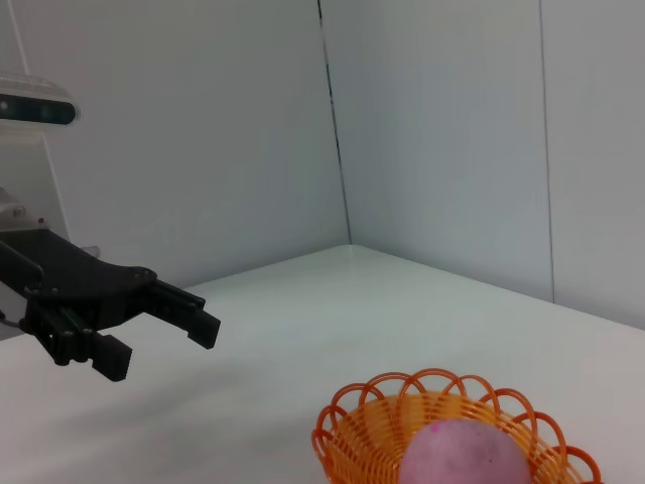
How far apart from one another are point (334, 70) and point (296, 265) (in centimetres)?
28.7

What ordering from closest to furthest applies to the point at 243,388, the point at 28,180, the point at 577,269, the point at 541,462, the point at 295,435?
the point at 541,462 → the point at 295,435 → the point at 243,388 → the point at 577,269 → the point at 28,180

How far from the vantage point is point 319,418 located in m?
0.37

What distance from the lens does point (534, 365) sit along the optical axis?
1.608 ft

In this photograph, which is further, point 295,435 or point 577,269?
point 577,269

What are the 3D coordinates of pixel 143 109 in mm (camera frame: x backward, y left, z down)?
(-790, 238, -173)

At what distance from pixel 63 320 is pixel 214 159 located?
53.5 cm

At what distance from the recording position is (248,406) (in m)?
0.49

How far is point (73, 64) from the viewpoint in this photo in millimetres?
744

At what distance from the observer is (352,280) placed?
0.77m

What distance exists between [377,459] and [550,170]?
34.4cm

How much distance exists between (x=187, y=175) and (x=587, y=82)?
0.51 meters

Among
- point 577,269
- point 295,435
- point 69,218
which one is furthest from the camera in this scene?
point 69,218

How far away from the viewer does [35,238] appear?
414 millimetres

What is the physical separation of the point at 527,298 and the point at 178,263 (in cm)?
46.9

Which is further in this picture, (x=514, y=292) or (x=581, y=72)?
(x=514, y=292)

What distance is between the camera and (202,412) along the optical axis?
0.49 metres

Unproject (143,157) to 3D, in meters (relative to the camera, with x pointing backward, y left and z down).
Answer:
(-0.802, 0.242, -0.112)

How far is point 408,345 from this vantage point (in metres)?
0.56

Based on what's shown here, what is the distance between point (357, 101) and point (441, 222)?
0.22 m

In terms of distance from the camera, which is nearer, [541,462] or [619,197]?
[541,462]

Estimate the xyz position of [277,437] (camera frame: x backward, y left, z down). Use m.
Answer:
(-0.443, 0.037, 0.140)

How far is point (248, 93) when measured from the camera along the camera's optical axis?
84.7 cm
